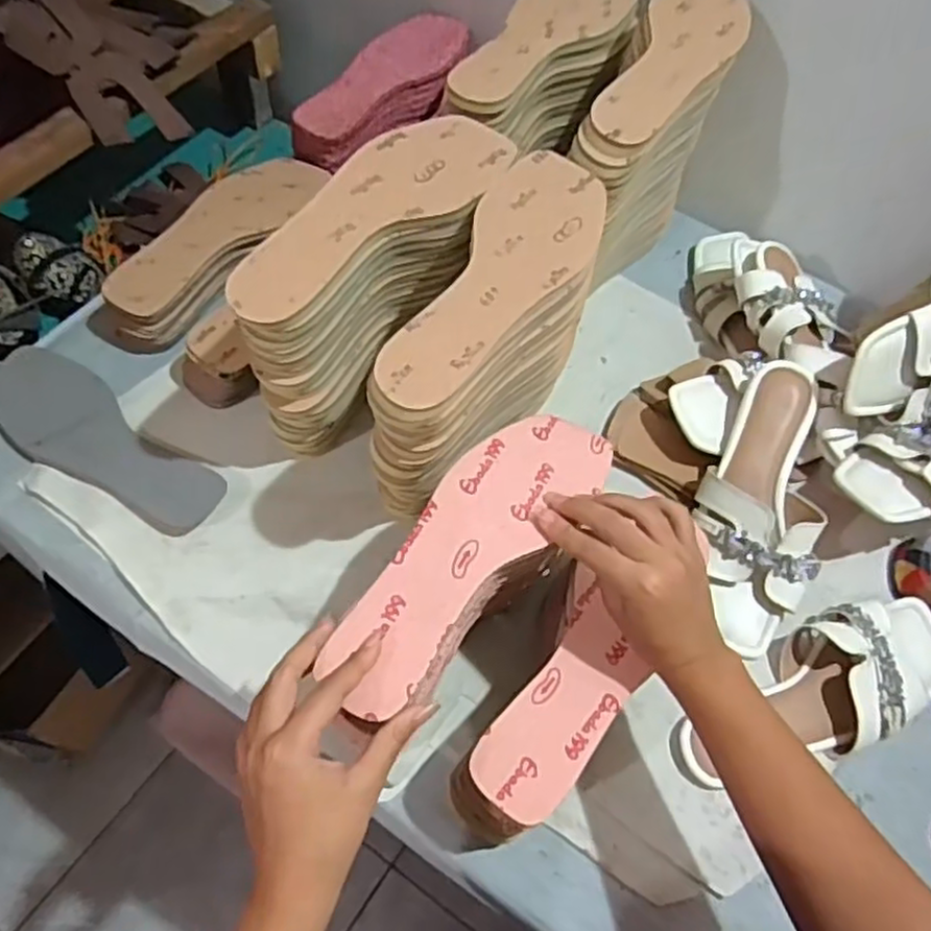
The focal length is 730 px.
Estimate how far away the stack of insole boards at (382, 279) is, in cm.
57.9
